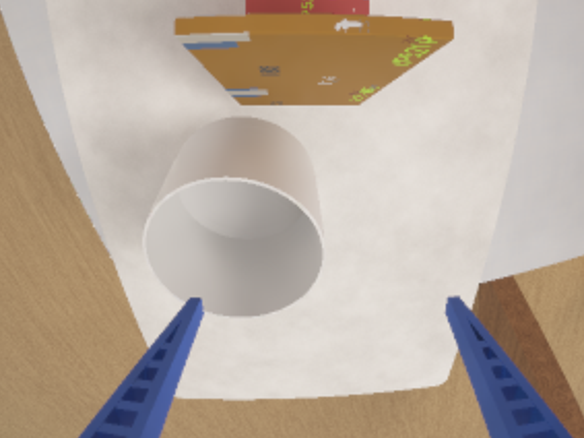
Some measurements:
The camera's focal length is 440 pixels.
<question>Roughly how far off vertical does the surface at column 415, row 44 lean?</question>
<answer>30°</answer>
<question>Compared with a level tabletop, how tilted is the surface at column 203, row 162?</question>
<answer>89°</answer>
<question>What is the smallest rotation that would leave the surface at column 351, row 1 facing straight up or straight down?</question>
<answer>0°</answer>
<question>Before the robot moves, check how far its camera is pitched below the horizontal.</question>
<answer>54°</answer>
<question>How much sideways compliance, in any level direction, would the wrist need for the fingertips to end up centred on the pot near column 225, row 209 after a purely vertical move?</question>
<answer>11 centimeters</answer>
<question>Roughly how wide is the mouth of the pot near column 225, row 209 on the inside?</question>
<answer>12 centimeters</answer>
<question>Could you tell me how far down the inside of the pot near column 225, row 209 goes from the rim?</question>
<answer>9 centimeters</answer>
